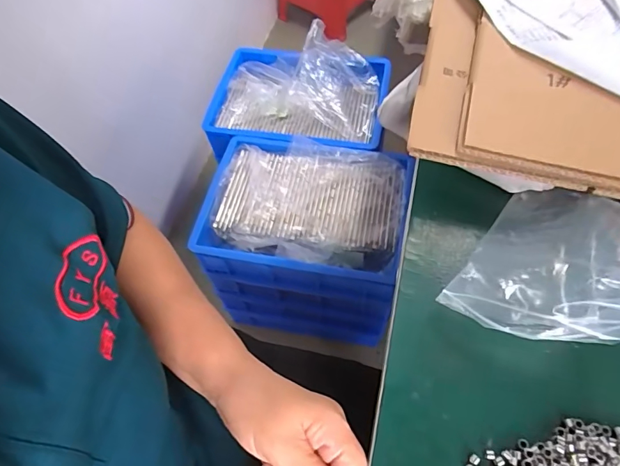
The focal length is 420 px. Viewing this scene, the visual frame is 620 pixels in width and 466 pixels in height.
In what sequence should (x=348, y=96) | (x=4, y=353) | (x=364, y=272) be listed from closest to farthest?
(x=4, y=353)
(x=364, y=272)
(x=348, y=96)

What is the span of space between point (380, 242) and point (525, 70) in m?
0.433

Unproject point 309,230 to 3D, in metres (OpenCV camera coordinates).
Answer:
(-0.001, -0.004, 0.824)

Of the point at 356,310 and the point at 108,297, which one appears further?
the point at 356,310

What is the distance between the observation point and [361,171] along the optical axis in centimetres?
89.6

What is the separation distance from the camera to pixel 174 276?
0.371 meters

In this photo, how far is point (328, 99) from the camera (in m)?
0.953

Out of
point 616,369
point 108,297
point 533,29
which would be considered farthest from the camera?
point 533,29

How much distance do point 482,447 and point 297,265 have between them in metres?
0.506

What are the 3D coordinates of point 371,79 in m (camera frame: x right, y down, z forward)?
(0.153, -0.384, 1.064)

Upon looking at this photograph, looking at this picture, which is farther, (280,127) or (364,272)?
(280,127)

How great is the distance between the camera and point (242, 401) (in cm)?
28.2

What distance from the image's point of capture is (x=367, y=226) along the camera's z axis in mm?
836

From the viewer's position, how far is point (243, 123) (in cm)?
100.8

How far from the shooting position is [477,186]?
0.453 m

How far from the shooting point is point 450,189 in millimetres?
466

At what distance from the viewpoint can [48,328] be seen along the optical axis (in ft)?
0.657

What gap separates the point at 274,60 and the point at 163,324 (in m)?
0.949

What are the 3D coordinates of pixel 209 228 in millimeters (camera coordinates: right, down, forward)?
(-204, -10, 862)

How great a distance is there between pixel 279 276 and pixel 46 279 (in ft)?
2.160

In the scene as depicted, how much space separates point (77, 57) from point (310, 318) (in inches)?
44.68

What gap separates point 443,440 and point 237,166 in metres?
0.732
